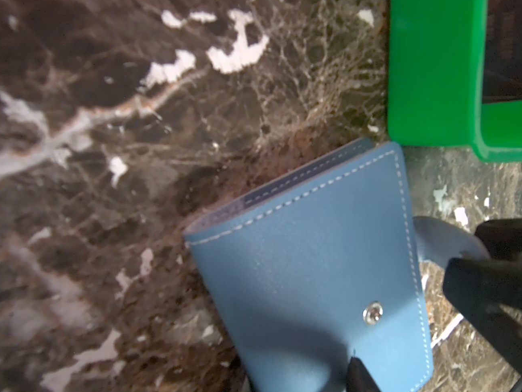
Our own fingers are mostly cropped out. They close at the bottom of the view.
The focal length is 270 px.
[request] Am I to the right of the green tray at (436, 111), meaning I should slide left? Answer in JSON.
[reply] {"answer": false}
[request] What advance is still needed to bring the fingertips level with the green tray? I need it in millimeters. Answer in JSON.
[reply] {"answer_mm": 36}
